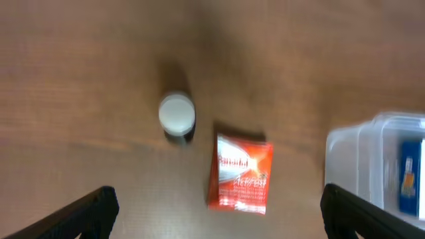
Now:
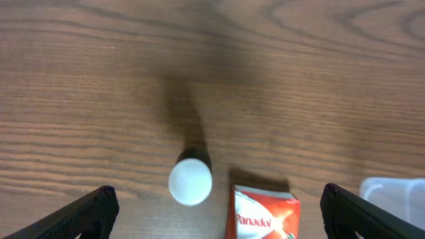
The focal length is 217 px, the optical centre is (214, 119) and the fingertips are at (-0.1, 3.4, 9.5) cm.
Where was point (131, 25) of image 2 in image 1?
out of view
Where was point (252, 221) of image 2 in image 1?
[232, 161]
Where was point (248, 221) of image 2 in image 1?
[228, 160]
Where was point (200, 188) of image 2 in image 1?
[185, 117]
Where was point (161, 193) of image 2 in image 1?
[153, 145]
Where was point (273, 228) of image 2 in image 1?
[249, 167]
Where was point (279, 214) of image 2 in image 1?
[255, 156]
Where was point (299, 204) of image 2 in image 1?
[272, 148]
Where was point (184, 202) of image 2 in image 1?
[172, 129]
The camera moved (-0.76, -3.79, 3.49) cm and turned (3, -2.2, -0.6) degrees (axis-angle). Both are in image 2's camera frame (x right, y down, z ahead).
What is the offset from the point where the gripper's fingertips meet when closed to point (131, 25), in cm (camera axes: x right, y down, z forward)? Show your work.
In image 1: out of view, so can't triangulate
Estimated depth ≈ 28.3 cm
Right of the camera ≈ -11.0 cm
Down from the camera ≈ -12.5 cm
From the fingertips = (right, down, depth) - fingertips = (-11.0, -12.5, 28.3) - (-0.1, 3.4, 9.5) = (-10.9, -15.9, 18.8) cm
Between the fingers? no
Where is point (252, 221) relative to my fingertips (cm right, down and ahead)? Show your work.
In image 1: (232, 161)
Lens distortion: small
Corrected for the turn = (232, 161) rotated by (-3, 2.2, 0.6) degrees = (240, 173)
Disparity in y = 173 - 221 = -48 px
Pixels from centre = 173 - 119 = 54 px
Depth = (focal length × move down - pixels from centre × move ahead) / disparity = (217 × (-3.79) - 54 × 3.49) / (-48) = (-822.43 - 188.46) / (-48) = -1010.89 / (-48) = 21.1 cm
Right of the camera = (x - centre x) × depth / focal length = (252 - 214) × 21.1 / 217 = 3.7 cm
Down from the camera = (y - centre y) × depth / focal length = (221 - 119) × 21.1 / 217 = 9.9 cm
From the fingertips = (right, down, depth) - fingertips = (3.7, 9.9, 21.1) - (-0.1, 3.4, 9.5) = (3.8, 6.5, 11.6) cm
Between the fingers? no
